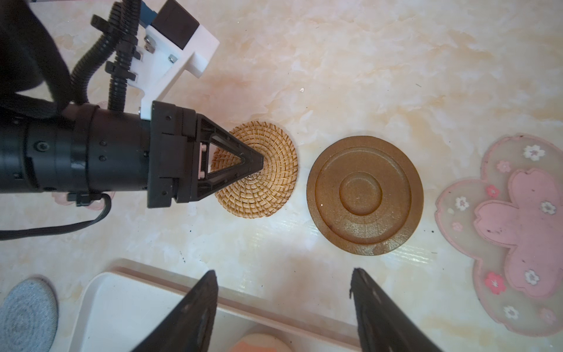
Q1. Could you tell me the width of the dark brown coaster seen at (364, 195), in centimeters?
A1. 10.8 centimeters

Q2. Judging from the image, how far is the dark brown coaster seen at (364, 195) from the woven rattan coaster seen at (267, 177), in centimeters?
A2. 10.3 centimeters

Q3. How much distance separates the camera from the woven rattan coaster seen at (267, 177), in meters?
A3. 0.223 meters

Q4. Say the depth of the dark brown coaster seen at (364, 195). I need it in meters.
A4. 0.198 meters

